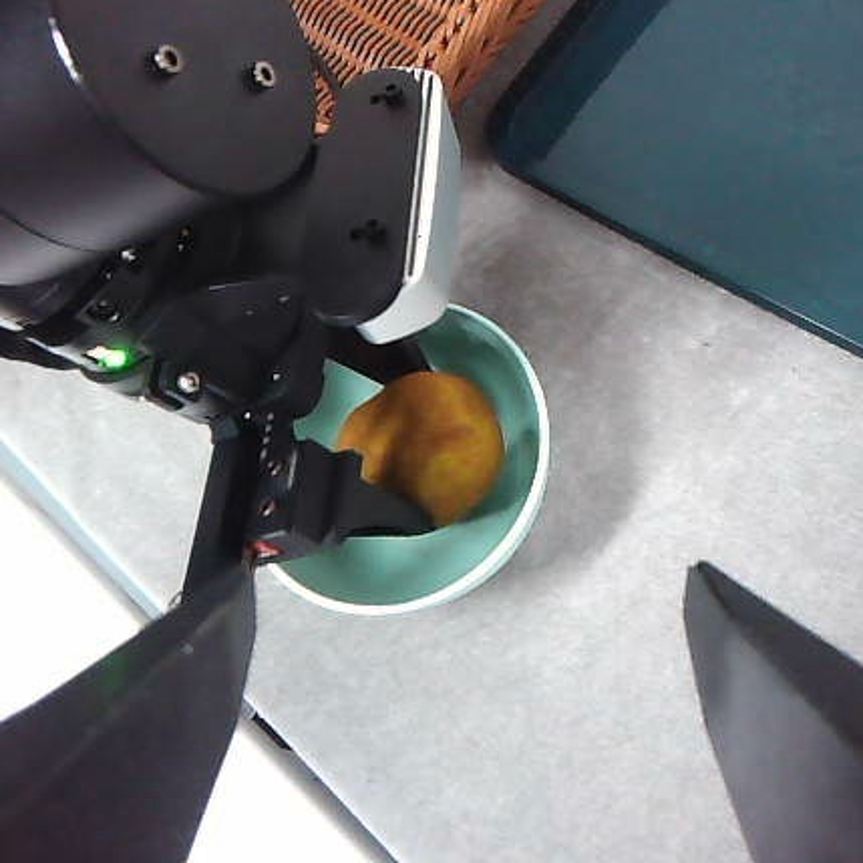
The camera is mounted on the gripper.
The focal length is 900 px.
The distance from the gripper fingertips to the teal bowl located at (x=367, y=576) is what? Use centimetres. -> The teal bowl is 22 centimeters away.
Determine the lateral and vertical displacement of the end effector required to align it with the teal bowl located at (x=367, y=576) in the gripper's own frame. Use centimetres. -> Shift 4 centimeters left and 12 centimeters down.
